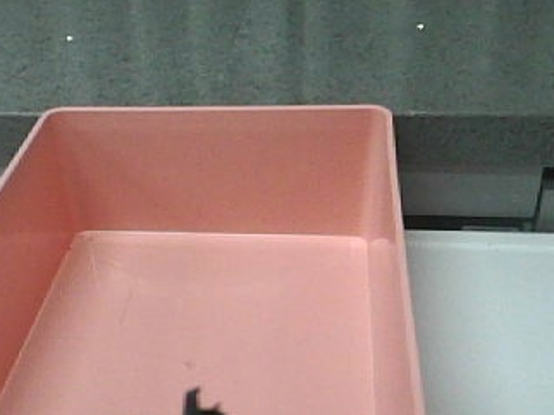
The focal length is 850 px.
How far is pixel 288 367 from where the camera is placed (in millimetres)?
509

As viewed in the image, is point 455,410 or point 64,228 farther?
point 64,228

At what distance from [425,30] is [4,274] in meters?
0.409

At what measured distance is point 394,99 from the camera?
61.2cm

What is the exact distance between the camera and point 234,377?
0.501 m

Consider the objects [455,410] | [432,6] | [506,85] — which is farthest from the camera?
[432,6]

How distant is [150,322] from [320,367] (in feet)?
0.376

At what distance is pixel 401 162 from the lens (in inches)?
24.17

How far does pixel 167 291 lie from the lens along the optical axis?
570 mm

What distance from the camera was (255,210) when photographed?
2.026 feet

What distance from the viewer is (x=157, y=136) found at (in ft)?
1.936

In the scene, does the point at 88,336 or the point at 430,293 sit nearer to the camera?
the point at 88,336

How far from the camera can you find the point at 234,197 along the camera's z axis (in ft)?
2.008

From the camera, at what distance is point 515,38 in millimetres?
702

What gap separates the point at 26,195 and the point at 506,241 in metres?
0.336

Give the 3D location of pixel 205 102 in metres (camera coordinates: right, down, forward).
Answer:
(-0.052, -0.076, 0.617)

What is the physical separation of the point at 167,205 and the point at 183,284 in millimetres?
71

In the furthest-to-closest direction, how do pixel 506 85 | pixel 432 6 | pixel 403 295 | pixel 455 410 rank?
pixel 432 6 → pixel 506 85 → pixel 455 410 → pixel 403 295

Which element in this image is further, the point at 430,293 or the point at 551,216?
the point at 551,216

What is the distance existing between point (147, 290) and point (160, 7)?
0.335m

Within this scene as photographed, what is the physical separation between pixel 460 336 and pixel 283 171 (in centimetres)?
16.2

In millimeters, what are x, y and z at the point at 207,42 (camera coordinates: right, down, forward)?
(-59, -139, 719)

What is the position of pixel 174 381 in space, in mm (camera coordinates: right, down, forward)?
(-60, 103, 496)
